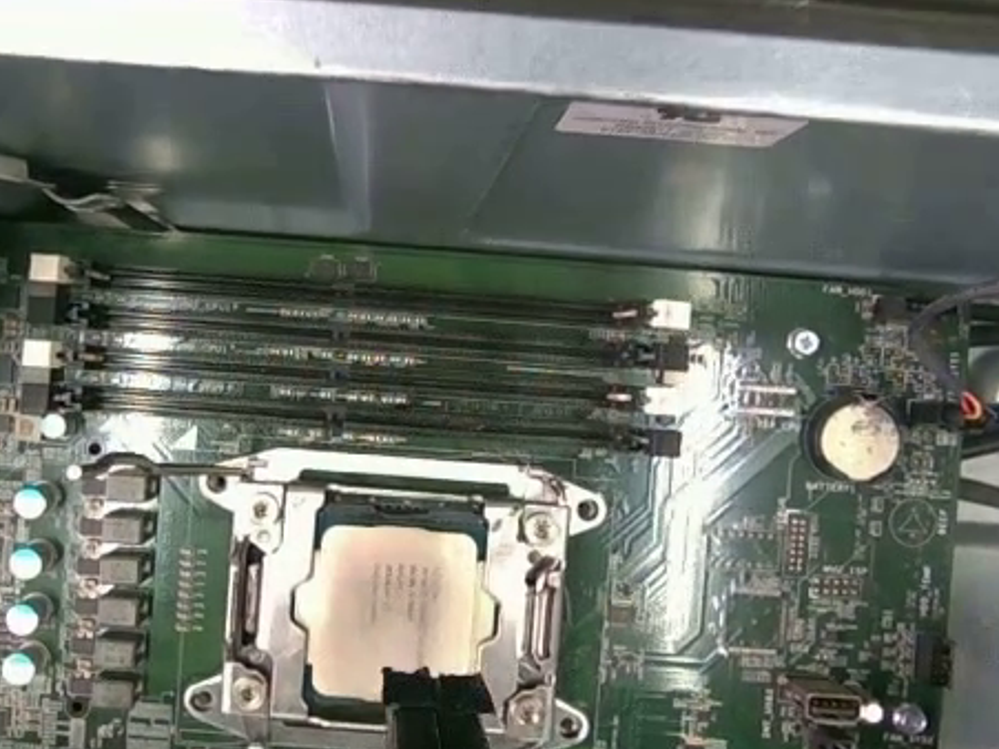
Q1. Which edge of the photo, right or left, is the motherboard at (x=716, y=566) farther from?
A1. left

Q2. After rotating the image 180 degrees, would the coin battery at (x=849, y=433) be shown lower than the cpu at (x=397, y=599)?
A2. yes

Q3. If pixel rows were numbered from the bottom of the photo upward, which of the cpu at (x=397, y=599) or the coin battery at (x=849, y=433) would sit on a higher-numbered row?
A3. the coin battery

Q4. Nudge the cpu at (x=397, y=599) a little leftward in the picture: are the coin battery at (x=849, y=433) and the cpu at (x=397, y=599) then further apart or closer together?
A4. further apart

